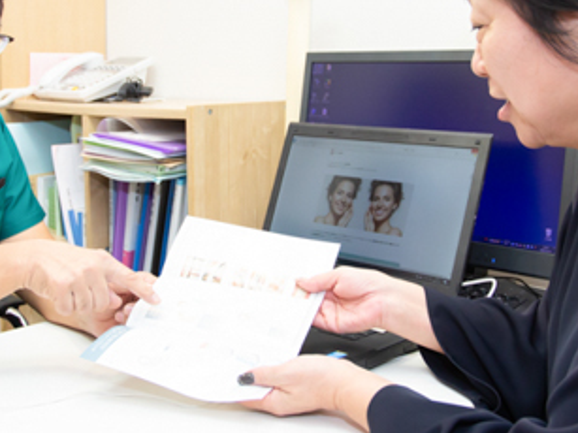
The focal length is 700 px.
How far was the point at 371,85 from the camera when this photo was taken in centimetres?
155

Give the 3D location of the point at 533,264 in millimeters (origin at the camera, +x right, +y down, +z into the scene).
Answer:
(468, 90, 1393)

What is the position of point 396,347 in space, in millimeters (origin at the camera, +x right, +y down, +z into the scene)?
(164, 201, 1111)

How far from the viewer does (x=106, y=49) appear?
2328mm

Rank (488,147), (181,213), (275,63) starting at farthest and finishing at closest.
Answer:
(275,63) → (181,213) → (488,147)

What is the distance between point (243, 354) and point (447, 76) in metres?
0.79

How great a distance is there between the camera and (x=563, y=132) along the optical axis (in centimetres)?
83

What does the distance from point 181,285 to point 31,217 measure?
0.48m

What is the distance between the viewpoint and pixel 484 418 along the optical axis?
788 millimetres

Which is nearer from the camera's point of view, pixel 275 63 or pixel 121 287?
pixel 121 287

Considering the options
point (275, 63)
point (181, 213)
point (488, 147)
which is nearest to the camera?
point (488, 147)

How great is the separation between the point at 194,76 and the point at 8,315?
1.00 metres

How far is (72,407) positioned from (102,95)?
41.0 inches

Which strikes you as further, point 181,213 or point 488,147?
point 181,213

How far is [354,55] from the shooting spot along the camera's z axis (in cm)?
157

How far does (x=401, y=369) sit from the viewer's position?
109cm

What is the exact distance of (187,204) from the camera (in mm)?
1550

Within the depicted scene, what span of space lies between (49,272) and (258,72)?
1151mm

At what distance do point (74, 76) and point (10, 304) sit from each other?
0.76 metres

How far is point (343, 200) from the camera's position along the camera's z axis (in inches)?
55.4

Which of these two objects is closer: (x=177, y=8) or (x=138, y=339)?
(x=138, y=339)

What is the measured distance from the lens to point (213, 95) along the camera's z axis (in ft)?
6.83

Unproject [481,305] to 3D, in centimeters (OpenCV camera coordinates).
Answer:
(28, 13, 108)
